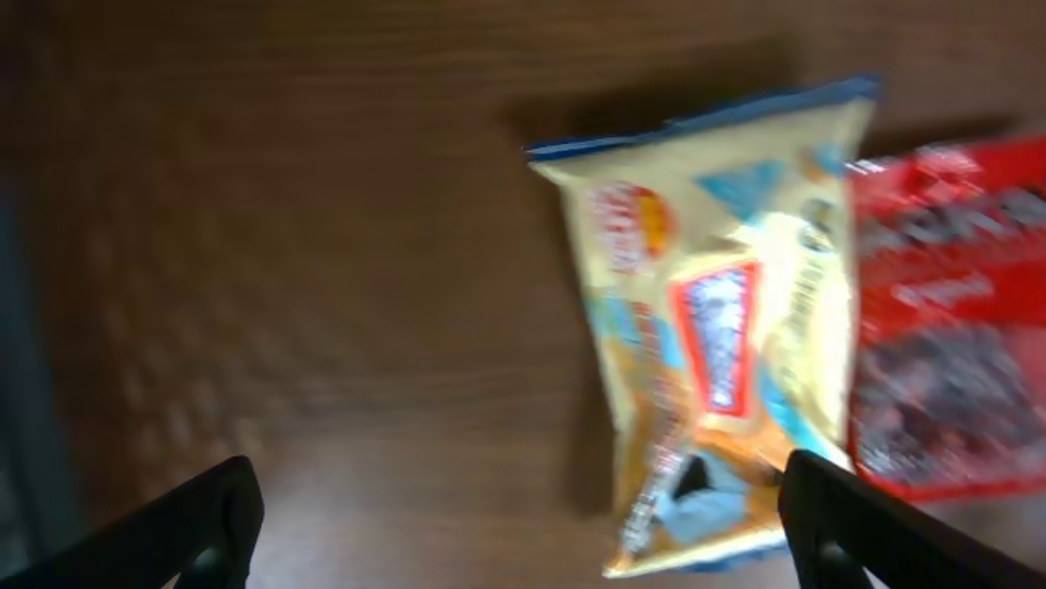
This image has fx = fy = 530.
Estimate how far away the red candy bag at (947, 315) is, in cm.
23.9
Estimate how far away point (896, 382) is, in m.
0.231
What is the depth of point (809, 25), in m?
0.232
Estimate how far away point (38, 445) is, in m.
0.296
